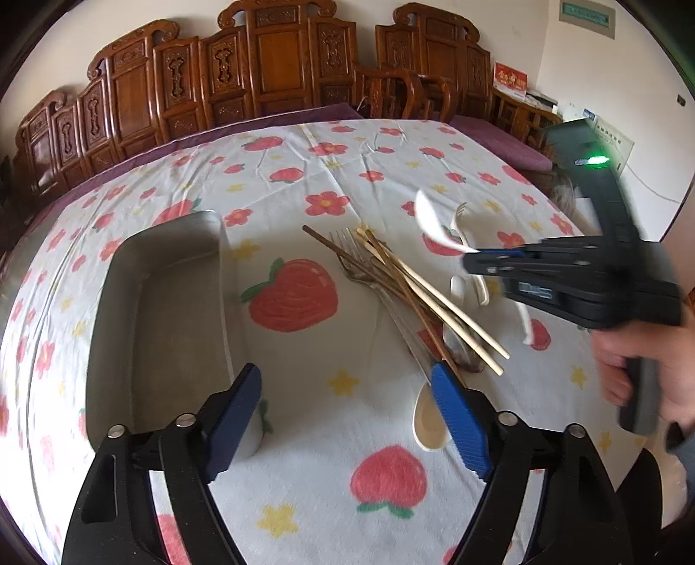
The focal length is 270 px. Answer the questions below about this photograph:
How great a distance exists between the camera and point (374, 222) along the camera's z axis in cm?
29.0

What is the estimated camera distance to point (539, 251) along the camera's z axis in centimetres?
17.4

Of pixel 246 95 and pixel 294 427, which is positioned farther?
pixel 246 95

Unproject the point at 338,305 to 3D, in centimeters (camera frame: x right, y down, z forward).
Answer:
(-0.7, 0.8, 22.2)

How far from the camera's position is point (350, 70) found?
882 millimetres

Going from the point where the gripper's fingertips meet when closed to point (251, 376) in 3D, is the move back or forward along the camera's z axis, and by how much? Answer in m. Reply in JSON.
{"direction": "back", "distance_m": 0.028}

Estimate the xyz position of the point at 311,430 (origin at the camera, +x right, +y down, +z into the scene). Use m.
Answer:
(-0.024, 0.090, 0.161)

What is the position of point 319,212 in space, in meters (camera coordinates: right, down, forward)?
(-0.033, -0.097, 0.299)

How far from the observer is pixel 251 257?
0.829 feet

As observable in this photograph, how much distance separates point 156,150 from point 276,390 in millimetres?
1178

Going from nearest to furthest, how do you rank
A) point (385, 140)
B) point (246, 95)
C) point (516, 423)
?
point (516, 423)
point (385, 140)
point (246, 95)

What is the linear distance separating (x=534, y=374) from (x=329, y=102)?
4.107 ft

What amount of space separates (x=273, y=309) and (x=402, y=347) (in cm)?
10.9

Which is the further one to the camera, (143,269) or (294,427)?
(143,269)

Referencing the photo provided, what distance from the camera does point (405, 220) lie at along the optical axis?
296mm

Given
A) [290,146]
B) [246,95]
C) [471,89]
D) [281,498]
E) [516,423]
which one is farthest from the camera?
[471,89]

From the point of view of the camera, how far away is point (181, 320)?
0.670 ft

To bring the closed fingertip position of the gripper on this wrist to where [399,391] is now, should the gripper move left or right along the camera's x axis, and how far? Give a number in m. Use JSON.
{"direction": "right", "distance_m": 0.037}

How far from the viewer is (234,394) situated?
0.286 feet

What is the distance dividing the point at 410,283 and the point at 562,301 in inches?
5.22

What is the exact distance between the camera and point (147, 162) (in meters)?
0.71

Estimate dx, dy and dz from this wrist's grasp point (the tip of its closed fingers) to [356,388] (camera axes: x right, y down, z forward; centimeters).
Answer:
(0.7, 3.0, 5.0)

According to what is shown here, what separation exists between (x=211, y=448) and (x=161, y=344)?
175 millimetres

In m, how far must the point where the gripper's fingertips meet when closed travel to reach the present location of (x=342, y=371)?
0.06

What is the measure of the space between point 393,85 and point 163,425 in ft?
3.22

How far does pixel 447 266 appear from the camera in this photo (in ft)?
0.83

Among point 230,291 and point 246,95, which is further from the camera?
point 246,95
